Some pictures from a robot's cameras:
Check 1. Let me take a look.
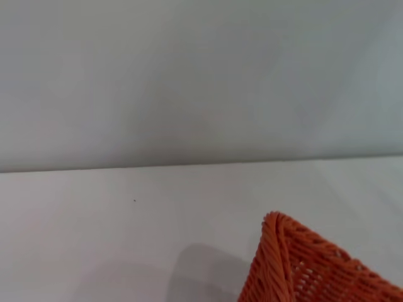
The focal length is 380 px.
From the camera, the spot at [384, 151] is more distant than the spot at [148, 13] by 0.292 meters.
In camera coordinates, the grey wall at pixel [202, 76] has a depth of 0.414 meters.
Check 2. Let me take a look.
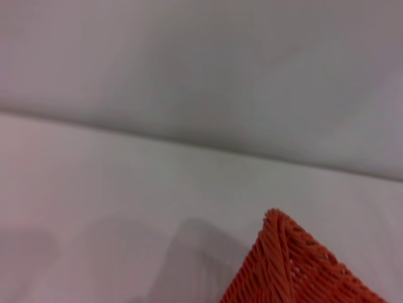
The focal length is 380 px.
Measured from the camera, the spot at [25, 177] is 0.355 meters away.
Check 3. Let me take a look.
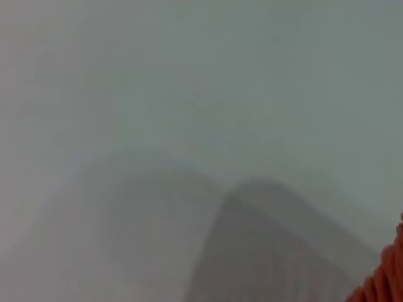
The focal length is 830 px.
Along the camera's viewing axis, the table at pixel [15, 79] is 0.303 meters out.
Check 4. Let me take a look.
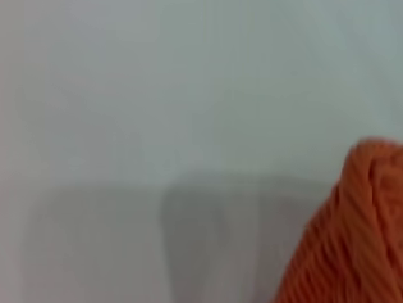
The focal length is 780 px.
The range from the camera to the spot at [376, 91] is 0.499 meters.
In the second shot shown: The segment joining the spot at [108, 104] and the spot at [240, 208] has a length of 0.189 meters.
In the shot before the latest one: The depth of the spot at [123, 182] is 0.312 meters.
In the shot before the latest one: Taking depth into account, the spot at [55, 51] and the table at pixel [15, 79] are 0.022 meters apart.
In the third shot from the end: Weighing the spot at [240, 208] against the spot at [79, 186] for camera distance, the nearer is the spot at [79, 186].
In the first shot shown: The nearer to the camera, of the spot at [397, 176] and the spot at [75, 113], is the spot at [75, 113].
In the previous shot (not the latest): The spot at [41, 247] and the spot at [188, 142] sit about 0.081 meters from each other.
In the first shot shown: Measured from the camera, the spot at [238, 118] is 0.478 meters away.
